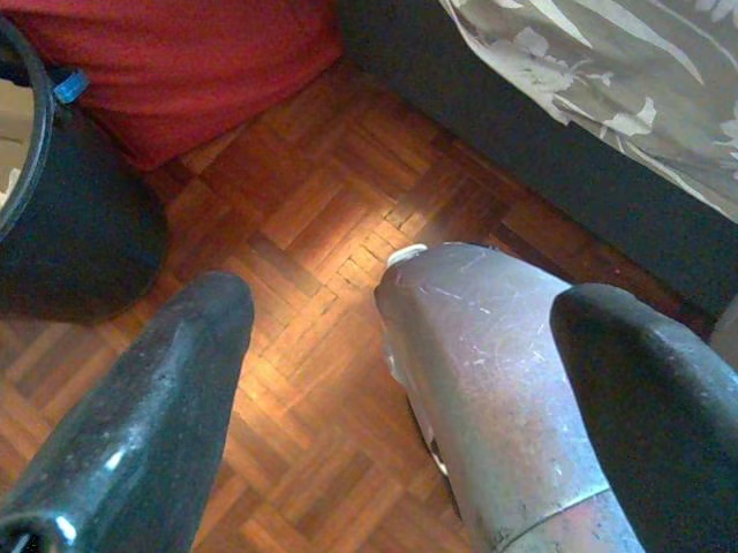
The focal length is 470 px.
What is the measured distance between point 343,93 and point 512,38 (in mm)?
328

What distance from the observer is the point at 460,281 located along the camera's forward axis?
0.17m

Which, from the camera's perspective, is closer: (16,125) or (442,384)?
(442,384)

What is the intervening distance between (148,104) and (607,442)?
0.64 metres

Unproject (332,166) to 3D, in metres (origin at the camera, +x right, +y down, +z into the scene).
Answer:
(-0.058, -0.156, 0.678)

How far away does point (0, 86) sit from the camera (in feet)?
1.62

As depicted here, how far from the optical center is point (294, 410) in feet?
1.99

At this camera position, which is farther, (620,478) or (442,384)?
(442,384)

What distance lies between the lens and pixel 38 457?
2.17 inches

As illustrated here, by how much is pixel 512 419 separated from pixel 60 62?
1.924 ft

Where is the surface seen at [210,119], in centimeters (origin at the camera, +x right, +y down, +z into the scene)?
(-22.8, -21.7, 65.6)

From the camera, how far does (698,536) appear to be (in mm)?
62

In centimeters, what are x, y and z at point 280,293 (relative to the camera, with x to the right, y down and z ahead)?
(-12.6, 2.6, 64.2)

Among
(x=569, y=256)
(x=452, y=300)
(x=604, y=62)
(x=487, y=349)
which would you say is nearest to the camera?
(x=487, y=349)

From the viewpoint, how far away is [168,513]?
0.203 ft

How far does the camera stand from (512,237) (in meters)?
0.64

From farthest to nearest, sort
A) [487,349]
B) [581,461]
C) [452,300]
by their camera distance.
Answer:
1. [452,300]
2. [487,349]
3. [581,461]

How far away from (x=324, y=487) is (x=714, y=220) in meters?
0.52

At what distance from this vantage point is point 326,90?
703 millimetres

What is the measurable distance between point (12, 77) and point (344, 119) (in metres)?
0.39

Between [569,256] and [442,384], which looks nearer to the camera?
[442,384]

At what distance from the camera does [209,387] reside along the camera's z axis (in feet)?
0.24

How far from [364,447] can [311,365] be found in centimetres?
12.4
